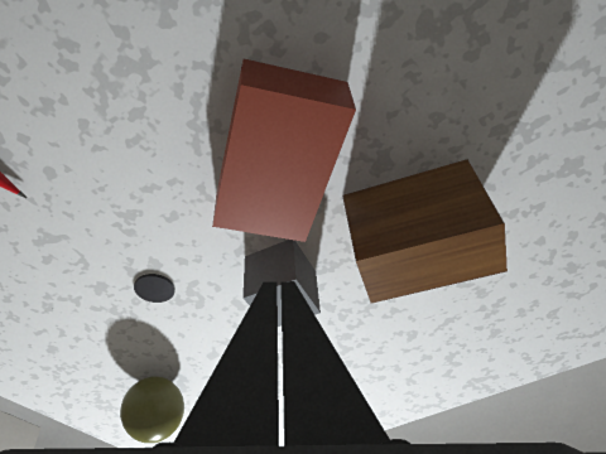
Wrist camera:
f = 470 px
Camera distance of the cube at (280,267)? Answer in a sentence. The cube at (280,267) is at a depth of 222 millimetres.
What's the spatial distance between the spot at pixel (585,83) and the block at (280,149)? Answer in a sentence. Measured point to point, the spot at pixel (585,83) and the block at (280,149) are 120 millimetres apart.
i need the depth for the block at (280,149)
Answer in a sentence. The block at (280,149) has a depth from the camera of 173 millimetres.
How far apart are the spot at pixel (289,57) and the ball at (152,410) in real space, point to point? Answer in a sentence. The real-world distance between the spot at pixel (289,57) and the ball at (152,410) is approximately 220 millimetres.
